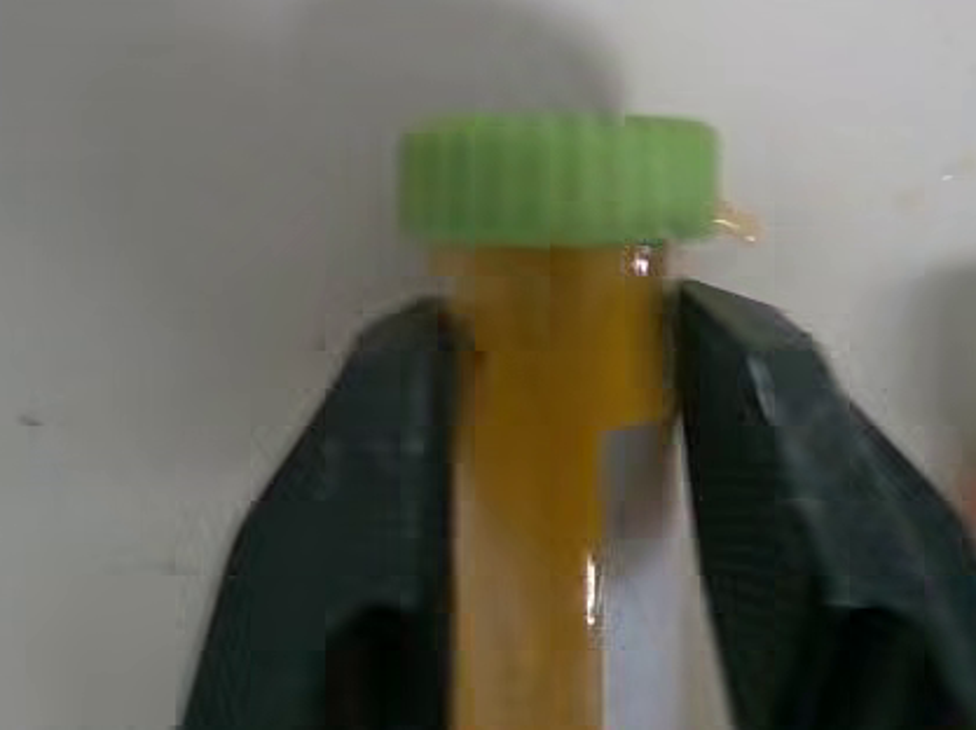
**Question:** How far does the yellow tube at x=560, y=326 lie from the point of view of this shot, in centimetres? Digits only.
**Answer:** 9.6

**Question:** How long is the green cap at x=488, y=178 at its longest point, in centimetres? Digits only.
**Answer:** 3.6

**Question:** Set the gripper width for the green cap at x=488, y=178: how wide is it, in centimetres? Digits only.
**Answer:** 1.3

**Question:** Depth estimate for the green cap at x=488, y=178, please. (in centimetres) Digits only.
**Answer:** 9.3

